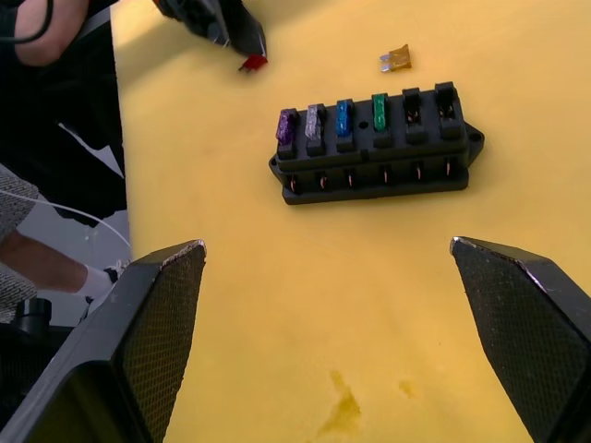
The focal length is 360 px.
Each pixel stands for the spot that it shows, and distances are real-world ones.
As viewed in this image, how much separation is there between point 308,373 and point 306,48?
22.4 cm

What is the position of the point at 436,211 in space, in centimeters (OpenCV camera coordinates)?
(6.7, -0.3, 17.5)

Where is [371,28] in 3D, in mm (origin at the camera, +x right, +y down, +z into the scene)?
(52, -137, 258)

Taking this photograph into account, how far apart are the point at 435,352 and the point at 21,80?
3.495 ft

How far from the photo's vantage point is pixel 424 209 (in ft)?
0.58

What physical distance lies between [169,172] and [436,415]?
0.682 ft

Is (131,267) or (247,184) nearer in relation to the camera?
(131,267)

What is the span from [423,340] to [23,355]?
1.703 feet

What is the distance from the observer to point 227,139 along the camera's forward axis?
244mm

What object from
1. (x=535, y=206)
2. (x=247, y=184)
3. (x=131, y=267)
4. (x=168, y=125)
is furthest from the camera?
(x=168, y=125)

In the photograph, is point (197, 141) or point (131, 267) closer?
point (131, 267)

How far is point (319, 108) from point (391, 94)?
64 mm

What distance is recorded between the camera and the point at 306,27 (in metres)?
0.28

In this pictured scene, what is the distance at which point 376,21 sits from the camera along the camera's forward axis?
26.0cm

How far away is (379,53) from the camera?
242 mm

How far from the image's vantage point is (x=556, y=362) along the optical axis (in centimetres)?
6.3

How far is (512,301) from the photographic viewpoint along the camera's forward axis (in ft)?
0.25

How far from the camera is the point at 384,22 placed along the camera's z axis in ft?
0.84

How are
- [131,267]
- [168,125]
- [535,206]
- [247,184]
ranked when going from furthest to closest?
[168,125] > [247,184] > [535,206] > [131,267]

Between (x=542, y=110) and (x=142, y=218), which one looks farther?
(x=142, y=218)

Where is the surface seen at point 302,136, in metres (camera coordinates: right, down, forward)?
(0.002, -0.042, 0.183)

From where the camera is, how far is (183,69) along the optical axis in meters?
0.30
